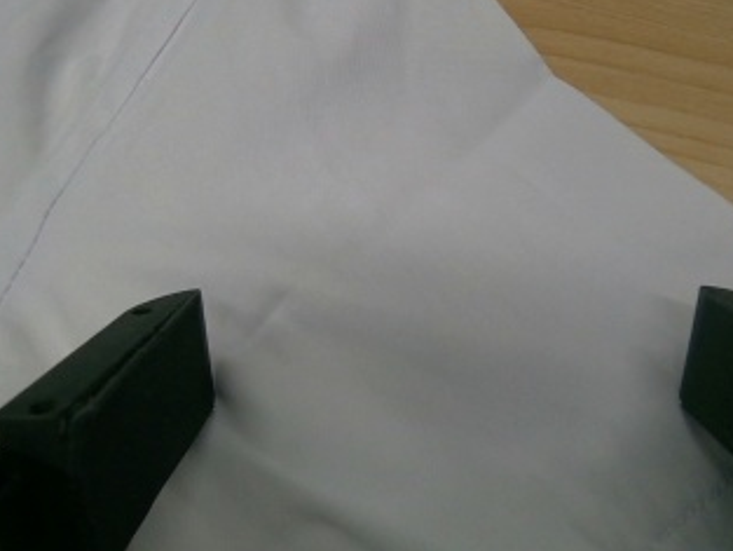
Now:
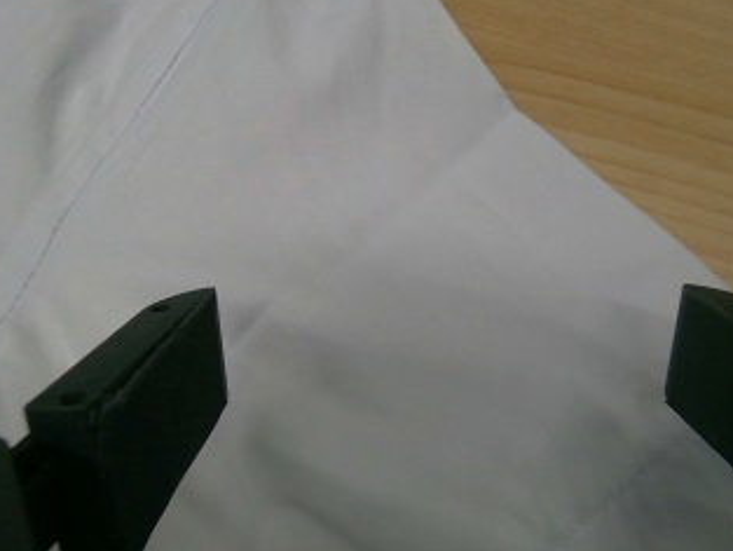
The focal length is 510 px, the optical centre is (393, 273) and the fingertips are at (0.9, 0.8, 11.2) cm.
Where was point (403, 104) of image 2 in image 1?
[431, 71]
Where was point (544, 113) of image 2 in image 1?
[584, 79]
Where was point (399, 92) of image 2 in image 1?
[425, 58]
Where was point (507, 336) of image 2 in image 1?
[554, 326]
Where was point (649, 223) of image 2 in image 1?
[712, 197]
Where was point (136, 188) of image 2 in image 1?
[137, 167]
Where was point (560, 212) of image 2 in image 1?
[611, 186]
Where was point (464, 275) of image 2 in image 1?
[505, 258]
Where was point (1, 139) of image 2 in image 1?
out of view
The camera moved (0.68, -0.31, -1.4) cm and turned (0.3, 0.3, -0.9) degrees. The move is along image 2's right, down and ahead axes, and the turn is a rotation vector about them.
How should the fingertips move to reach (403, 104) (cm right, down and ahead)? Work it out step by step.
Same point in image 1: (431, 71)
Lens distortion: small
Corrected for the turn = (431, 71) rotated by (-0.3, -0.3, 0.9) degrees = (431, 75)
Disparity in y = 75 - 104 = -29 px
Pixels from centre = 75 - 273 = -198 px
Depth = (focal length * move down - pixels from centre * move ahead) / disparity = (510 * (-0.31) - (-198) * (-1.4)) / (-29) = (-158.1 - 277.2) / (-29) = -435.3 / (-29) = 15.0 cm
Right of the camera = (x - centre x) * depth / focal length = (403 - 393) * 15.0 / 510 = 0.3 cm
Down from the camera = (y - centre y) * depth / focal length = (104 - 273) * 15.0 / 510 = -5.0 cm
Offset = (right, down, depth) - fingertips = (0.3, -5.0, 15.0) - (0.9, 0.8, 11.2) = (-0.6, -5.8, 3.8) cm
Between the fingers? no
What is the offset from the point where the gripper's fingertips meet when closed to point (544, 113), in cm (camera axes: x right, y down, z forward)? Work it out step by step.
Same point in image 1: (584, 79)
Lens distortion: small
Corrected for the turn = (584, 79) rotated by (-0.3, -0.3, 0.9) degrees = (584, 85)
Disparity in x = 584 - 544 = 40 px
Pixels from centre = 584 - 393 = 191 px
Depth = (focal length * move right - pixels from centre * move ahead) / disparity = (510 * 0.68 - 191 * (-1.4)) / 40 = (346.8 - (-267.4)) / 40 = 614.2 / 40 = 15.4 cm
Right of the camera = (x - centre x) * depth / focal length = (544 - 393) * 15.4 / 510 = 4.6 cm
Down from the camera = (y - centre y) * depth / focal length = (113 - 273) * 15.4 / 510 = -4.8 cm
Offset = (right, down, depth) - fingertips = (4.6, -4.8, 15.4) - (0.9, 0.8, 11.2) = (3.7, -5.6, 4.2) cm
Between the fingers? no
